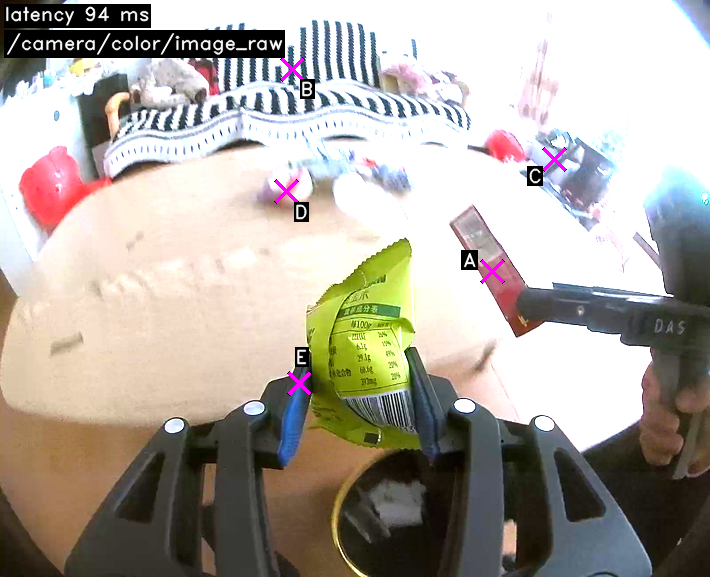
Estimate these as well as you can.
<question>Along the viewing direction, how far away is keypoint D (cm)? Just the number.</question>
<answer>32.8</answer>
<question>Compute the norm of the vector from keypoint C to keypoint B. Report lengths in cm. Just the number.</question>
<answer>230.9</answer>
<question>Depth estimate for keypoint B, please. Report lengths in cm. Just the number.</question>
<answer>106.3</answer>
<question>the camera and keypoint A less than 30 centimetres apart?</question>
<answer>Yes</answer>
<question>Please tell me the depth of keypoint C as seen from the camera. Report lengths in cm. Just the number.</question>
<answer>182.7</answer>
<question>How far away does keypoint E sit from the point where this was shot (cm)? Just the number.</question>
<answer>9.4</answer>
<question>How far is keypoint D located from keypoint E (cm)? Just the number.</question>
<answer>29.0</answer>
